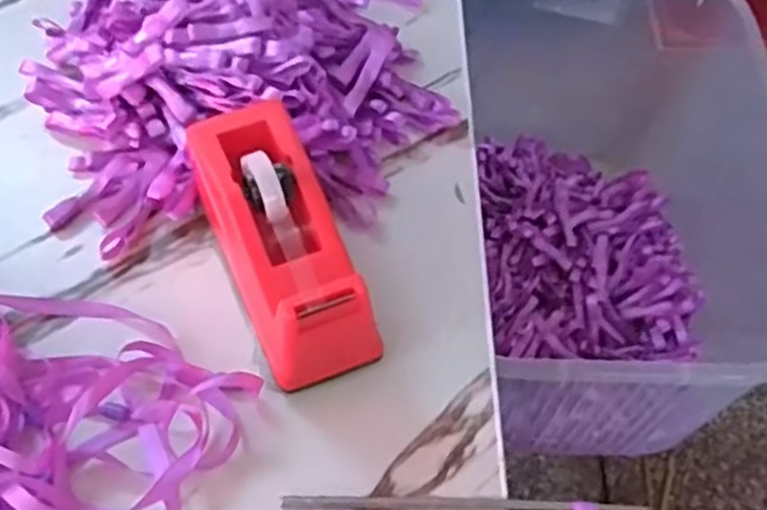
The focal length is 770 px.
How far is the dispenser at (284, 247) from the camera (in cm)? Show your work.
Endpoints: (226, 113), (335, 378)
Actual span ≈ 15.8 cm
Apparent span = sqrt((335 - 226)^2 + (378 - 113)^2) = 287 px
Distance = focal length * actual span / apparent span = 770 * 15.8 / 287 = 42.4 cm
